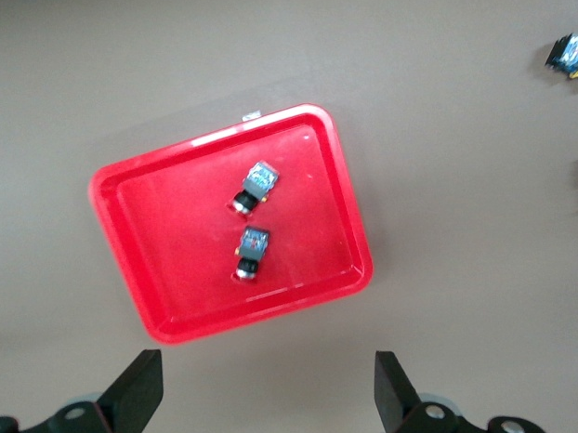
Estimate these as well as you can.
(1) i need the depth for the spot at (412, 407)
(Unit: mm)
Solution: Roughly 111 mm.
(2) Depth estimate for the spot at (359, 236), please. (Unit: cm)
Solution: 48.5 cm.
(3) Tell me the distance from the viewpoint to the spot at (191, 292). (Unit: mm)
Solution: Around 529 mm.
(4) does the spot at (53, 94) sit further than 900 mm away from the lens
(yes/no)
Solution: No.
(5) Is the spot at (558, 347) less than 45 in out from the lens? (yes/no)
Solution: Yes.
